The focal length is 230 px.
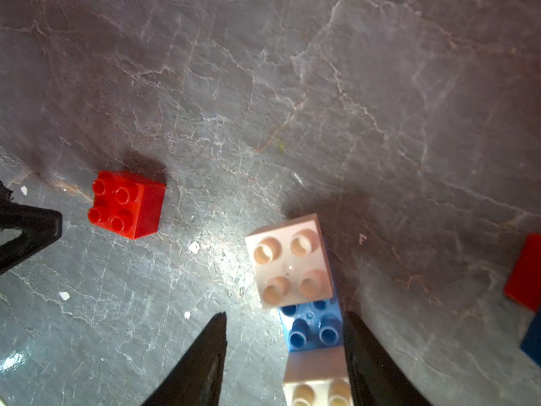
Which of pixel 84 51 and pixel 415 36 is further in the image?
pixel 84 51

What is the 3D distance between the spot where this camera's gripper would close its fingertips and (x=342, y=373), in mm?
31

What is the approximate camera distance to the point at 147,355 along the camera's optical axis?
6.60 inches

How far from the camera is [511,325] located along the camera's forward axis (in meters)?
0.11

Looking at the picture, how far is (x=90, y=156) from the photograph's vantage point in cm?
16.4

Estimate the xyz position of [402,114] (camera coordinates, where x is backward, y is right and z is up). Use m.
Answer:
(-0.115, 0.069, 0.043)

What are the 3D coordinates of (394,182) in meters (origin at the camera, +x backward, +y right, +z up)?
(-0.119, 0.067, 0.010)

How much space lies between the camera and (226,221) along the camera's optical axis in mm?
144

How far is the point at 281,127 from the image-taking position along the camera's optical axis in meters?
0.13

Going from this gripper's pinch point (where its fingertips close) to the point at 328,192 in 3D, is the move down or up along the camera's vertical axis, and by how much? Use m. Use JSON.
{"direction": "up", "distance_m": 0.055}

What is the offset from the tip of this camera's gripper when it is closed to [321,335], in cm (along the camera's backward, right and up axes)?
(-1.1, 1.9, -0.9)

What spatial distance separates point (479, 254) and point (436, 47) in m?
0.10

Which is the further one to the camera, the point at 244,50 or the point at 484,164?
the point at 244,50

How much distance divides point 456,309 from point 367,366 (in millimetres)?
80

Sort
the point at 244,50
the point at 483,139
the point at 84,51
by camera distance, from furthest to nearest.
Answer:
1. the point at 84,51
2. the point at 244,50
3. the point at 483,139

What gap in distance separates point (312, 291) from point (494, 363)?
112mm

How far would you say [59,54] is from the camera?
162mm

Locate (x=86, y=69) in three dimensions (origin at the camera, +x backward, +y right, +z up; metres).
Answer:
(-0.158, -0.123, 0.083)

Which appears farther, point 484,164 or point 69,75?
point 69,75

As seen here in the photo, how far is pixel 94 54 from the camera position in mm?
156

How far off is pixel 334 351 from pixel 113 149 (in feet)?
0.58

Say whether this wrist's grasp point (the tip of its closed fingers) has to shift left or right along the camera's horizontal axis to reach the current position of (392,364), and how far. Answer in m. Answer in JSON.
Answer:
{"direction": "right", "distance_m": 0.033}

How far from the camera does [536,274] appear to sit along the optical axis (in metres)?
0.10

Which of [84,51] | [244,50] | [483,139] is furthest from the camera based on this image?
[84,51]

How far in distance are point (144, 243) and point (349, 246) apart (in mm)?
134

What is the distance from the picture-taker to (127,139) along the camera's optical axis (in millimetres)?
155

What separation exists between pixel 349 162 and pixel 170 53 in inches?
4.93
